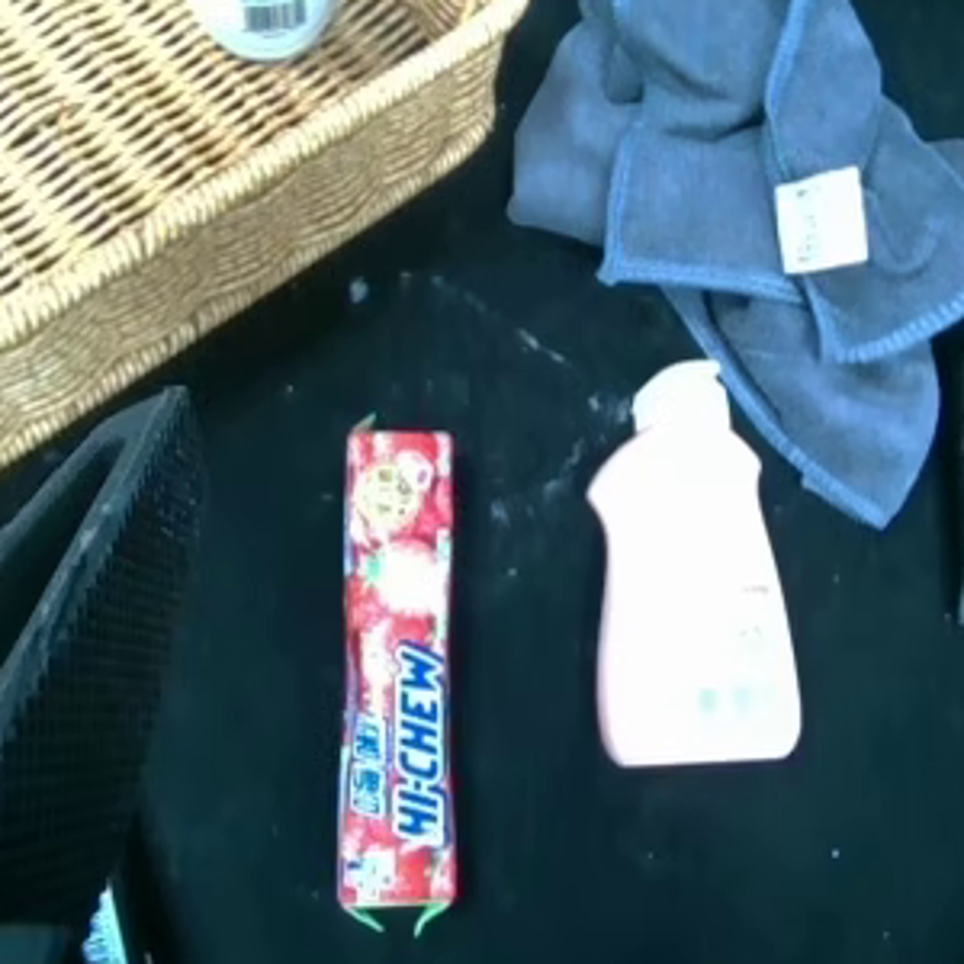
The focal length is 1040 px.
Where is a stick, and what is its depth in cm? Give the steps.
Position in the image: (400, 669)
Edge pixels: (398, 432), (398, 907)
Apparent size = 907 - 432 = 475 px
True size: about 12.5 cm
Distance = focal length * true size / apparent size = 1040 * 12.5 / 475 = 27.4 cm
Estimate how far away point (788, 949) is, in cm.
28.4
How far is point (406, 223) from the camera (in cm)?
33.7
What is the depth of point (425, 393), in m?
0.320
